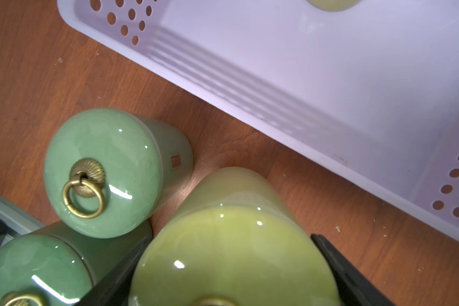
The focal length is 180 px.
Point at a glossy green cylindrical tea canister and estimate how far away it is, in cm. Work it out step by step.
Pixel: (119, 159)
Edge pixels: (72, 117), (152, 212)
Size in the image = √((152 - 72)² + (212 - 117)²) = 124 px
Real size ≈ 7.3 cm
Distance from the camera = focal length × real size / size in the image = 180 × 7.3 / 124 = 10.6 cm
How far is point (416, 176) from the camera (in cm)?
17.7
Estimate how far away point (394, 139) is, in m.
0.179
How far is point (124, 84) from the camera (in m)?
0.197
